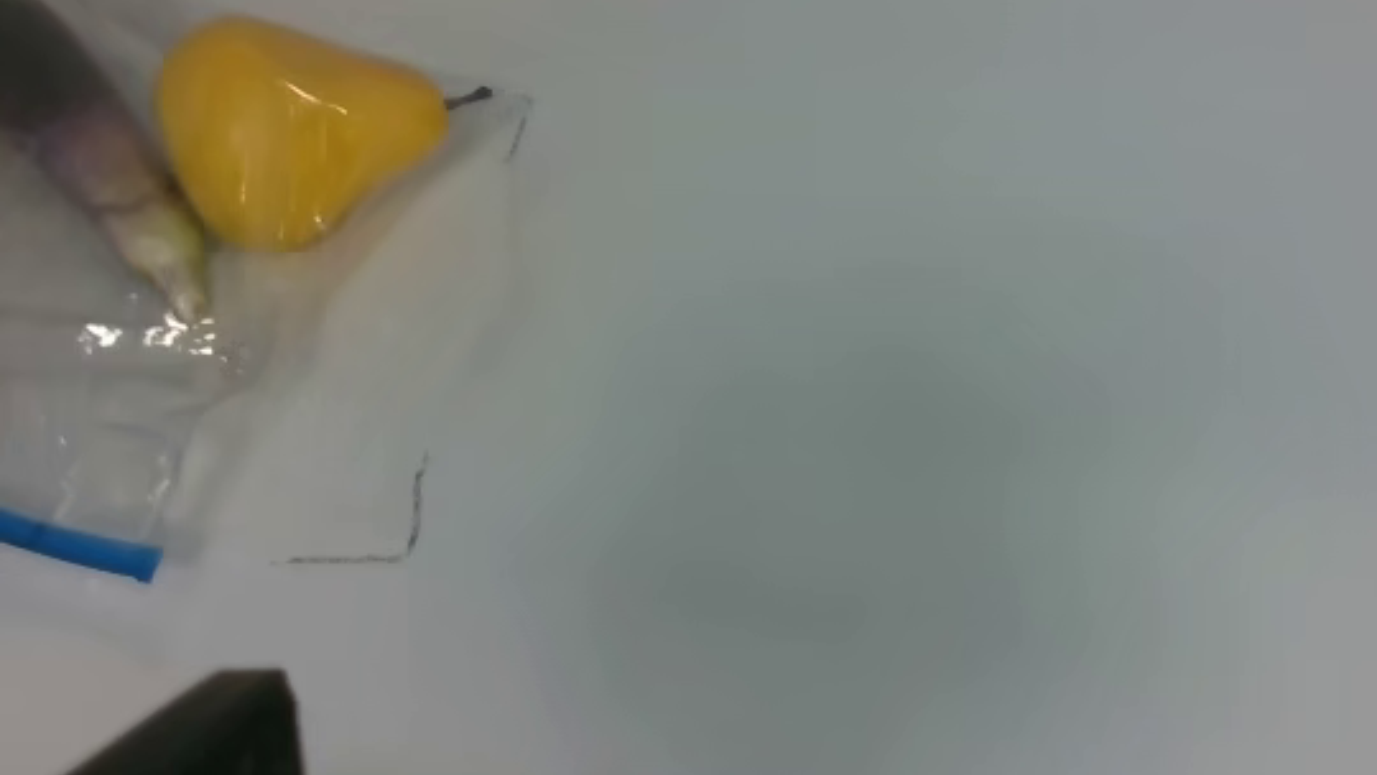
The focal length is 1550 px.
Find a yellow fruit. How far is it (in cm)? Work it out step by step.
Location: (284, 133)
Endpoints: (257, 248), (323, 39)
Apparent span = √((323 − 257)² + (248 − 39)²) = 219 px
Physical span ≈ 7.3 cm
Distance = focal length × physical span / apparent span = 1550 × 7.3 / 219 = 51.7 cm
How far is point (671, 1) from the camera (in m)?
0.638
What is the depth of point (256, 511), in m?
0.462
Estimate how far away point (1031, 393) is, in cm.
50.2
